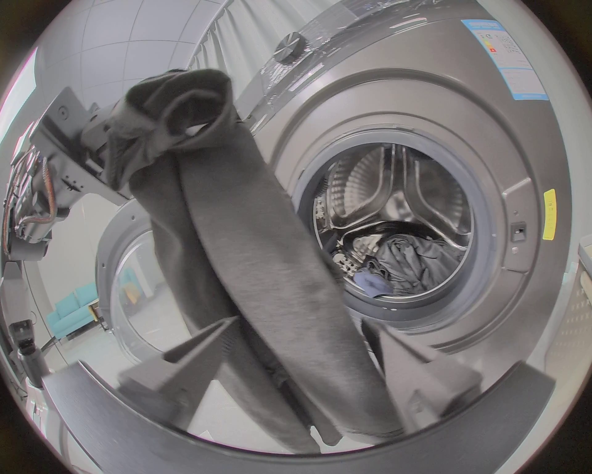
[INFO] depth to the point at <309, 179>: 249 mm
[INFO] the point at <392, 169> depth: 387 mm
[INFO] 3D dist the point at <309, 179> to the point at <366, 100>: 141 mm
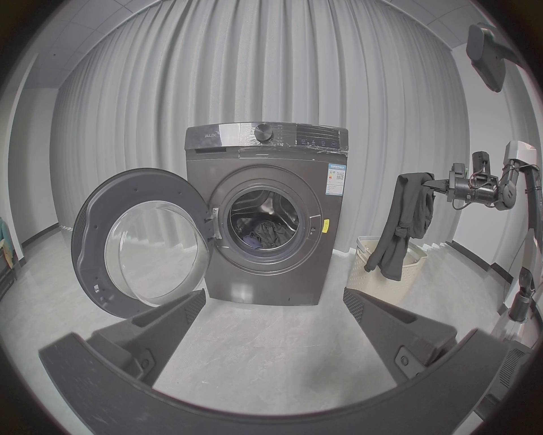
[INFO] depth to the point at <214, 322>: 599 mm
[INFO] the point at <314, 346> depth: 500 mm
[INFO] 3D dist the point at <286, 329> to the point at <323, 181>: 675 mm
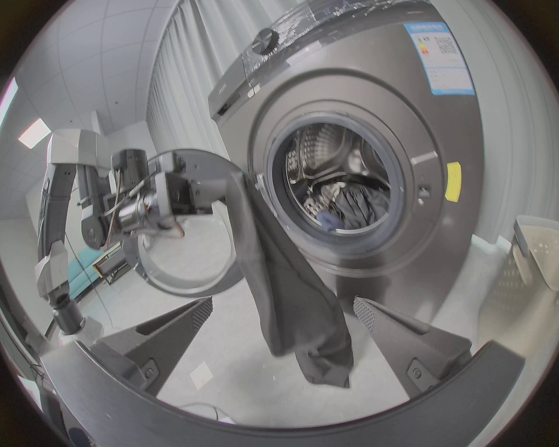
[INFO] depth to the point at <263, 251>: 175 mm
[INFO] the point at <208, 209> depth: 190 mm
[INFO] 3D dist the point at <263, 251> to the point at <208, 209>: 94 mm
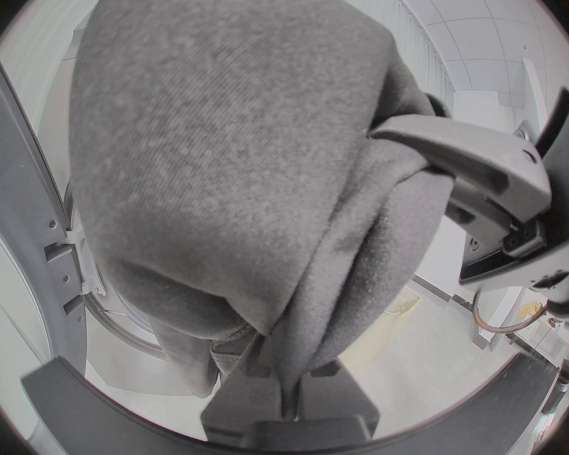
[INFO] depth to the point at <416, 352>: 680 mm
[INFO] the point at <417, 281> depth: 1875 mm
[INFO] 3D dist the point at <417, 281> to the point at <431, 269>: 260 mm
